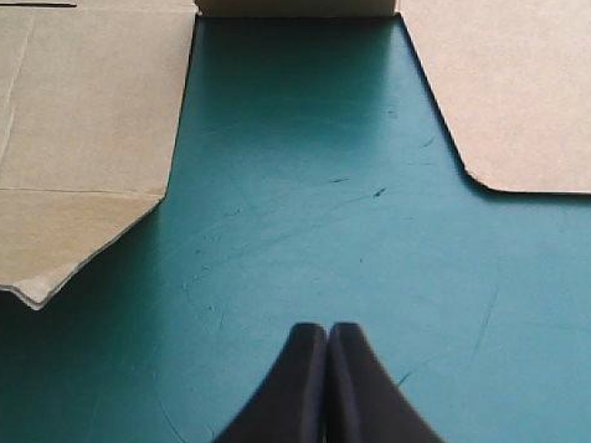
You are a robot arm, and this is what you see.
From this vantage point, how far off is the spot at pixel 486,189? 25.7 centimetres.
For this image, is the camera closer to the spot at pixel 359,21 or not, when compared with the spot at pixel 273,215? No.
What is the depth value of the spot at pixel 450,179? 26.0 centimetres.
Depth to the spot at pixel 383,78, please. 28.3 centimetres.
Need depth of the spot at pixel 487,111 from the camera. 27.2 centimetres.
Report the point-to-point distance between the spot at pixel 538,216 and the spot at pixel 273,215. 11.0 centimetres.
